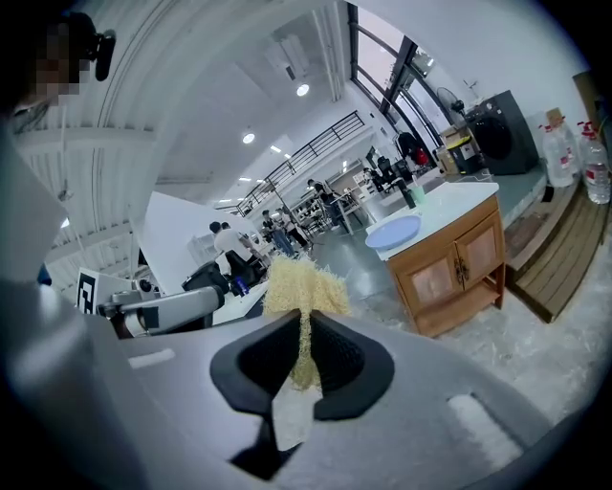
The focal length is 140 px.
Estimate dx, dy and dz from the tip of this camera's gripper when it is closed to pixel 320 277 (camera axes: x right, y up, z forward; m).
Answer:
(0.020, 0.022, 0.011)

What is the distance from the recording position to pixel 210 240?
3.267 metres

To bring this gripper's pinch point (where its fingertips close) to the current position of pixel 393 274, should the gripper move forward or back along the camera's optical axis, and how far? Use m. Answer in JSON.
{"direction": "forward", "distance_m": 0.394}

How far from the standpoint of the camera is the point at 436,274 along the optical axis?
44.6 cm

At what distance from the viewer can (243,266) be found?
193.5 cm

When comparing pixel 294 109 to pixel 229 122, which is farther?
pixel 294 109

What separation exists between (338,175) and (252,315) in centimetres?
604.2

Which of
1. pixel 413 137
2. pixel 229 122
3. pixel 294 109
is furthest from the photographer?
pixel 294 109

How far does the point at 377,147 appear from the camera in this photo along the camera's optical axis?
497.1cm

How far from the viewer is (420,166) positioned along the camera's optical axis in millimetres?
3283

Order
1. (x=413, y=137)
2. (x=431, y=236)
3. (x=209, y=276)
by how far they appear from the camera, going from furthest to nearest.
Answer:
(x=413, y=137) → (x=209, y=276) → (x=431, y=236)

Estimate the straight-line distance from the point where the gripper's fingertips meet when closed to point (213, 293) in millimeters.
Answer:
78

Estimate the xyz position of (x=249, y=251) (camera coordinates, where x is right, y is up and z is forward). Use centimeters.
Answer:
(-98.0, -21.5, 244.8)

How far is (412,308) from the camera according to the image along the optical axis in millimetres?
510

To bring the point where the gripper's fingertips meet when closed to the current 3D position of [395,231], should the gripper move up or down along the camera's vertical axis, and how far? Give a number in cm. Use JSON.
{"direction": "up", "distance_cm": 8.8}

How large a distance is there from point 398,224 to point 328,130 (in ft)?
20.499

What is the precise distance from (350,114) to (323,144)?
1681 millimetres

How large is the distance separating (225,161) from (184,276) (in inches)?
185.44

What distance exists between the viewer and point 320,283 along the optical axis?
0.115 metres

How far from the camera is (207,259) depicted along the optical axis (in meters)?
2.912

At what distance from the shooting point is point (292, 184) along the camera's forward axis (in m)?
6.001

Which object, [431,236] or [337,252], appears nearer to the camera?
[431,236]

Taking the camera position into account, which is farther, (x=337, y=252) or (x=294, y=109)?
(x=294, y=109)

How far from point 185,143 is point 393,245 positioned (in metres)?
5.830

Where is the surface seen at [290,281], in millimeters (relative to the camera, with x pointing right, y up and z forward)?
(-12, -34, 111)

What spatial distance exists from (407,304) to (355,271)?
964 millimetres

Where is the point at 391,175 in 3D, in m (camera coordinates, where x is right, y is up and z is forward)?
(2.684, 1.961, 3.875)
